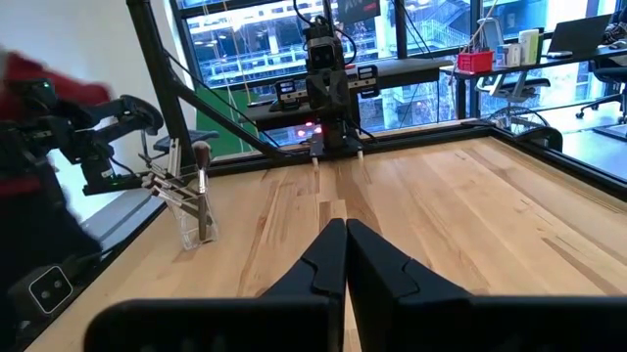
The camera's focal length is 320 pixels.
Could you tell me how far apart the spot at [451, 252] and the spot at [556, 58] really are?
Options: 5.4 m | 2.6 m | 1.2 m
2.6 m
Find the distance between the spot at [451, 252] and the camera.
Options: 0.4 m | 0.2 m
0.4 m
what is distance between the spot at [265, 62] and the spot at [560, 71]
Options: 2.0 m | 3.1 m
3.1 m
Find the distance between the spot at [560, 71] and the camera.
Options: 4.6 m | 3.2 m
3.2 m
So how far away from us is the spot at [253, 225] in this picture?
Options: 0.3 m | 0.5 m
0.5 m
